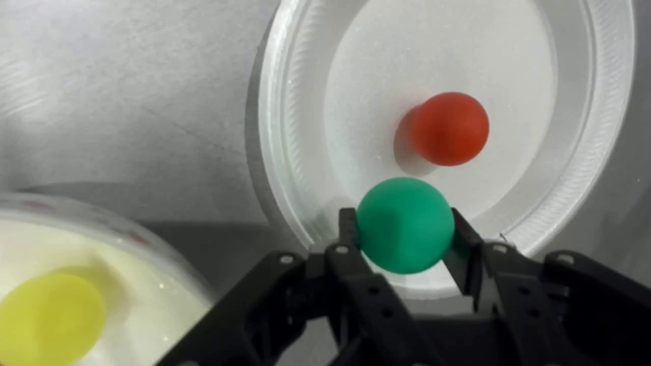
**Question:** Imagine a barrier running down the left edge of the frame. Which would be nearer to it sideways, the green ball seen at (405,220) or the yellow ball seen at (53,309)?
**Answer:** the yellow ball

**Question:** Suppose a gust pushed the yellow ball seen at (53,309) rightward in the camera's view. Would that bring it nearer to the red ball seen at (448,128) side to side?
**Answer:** yes

